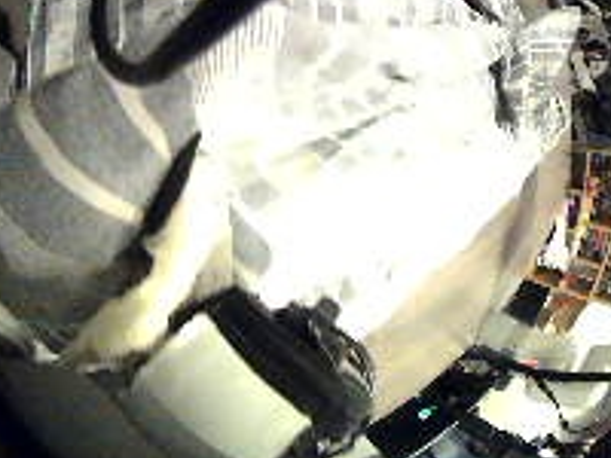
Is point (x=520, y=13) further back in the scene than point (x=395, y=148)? Yes.
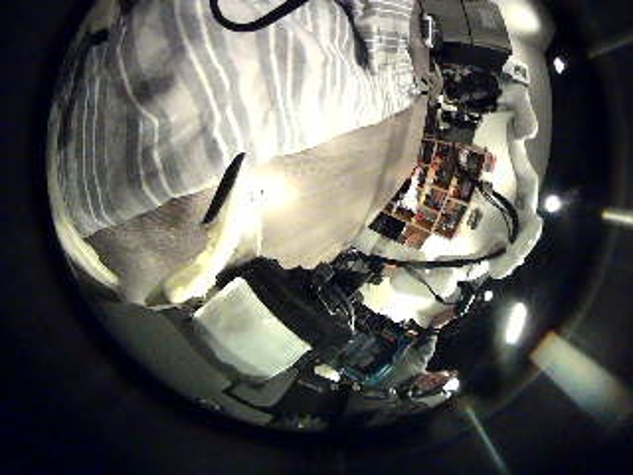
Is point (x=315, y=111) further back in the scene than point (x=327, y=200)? No.
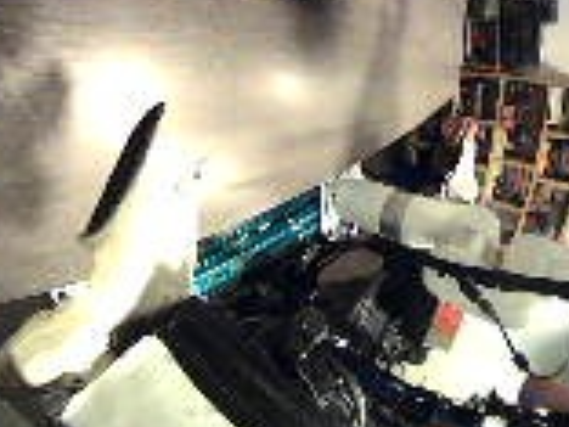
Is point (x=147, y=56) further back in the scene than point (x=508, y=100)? No.
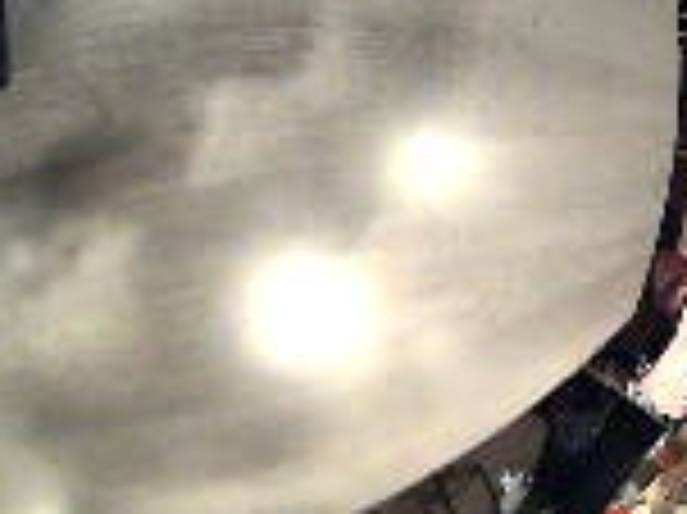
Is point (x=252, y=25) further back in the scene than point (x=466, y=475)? No.
